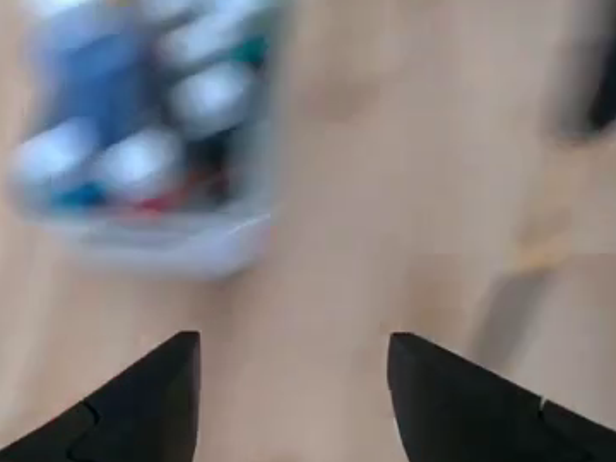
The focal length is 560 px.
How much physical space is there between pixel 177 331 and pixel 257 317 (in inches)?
1.98

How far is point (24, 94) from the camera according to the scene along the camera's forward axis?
39.6cm

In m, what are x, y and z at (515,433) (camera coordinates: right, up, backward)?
(0.024, -0.024, -0.067)

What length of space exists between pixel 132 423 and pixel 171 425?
14 mm

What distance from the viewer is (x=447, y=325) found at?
0.35 m

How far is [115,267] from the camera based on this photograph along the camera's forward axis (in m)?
0.34

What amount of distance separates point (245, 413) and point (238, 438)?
0.049ft

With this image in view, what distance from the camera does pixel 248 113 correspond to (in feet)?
1.01

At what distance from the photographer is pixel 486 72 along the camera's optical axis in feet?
1.46

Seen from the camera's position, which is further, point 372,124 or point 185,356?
point 372,124

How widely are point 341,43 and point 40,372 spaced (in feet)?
1.06

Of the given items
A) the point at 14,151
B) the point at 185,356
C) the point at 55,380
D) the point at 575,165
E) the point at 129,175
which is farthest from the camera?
the point at 575,165

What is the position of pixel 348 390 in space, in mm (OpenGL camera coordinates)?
(23, -95, -327)

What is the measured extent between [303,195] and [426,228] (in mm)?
85

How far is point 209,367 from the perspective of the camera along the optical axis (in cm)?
32.4

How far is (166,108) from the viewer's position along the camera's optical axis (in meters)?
0.28

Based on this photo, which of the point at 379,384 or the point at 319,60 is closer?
the point at 379,384

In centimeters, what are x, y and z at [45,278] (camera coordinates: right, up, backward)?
(-16.8, -3.0, -33.7)

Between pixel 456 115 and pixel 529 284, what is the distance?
0.14 m

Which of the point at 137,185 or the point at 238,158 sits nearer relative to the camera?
the point at 137,185

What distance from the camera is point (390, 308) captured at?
35.3 cm

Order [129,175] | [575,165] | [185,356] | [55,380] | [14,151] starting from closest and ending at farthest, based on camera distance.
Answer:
[185,356] → [129,175] → [55,380] → [14,151] → [575,165]

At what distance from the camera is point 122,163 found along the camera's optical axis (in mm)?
278
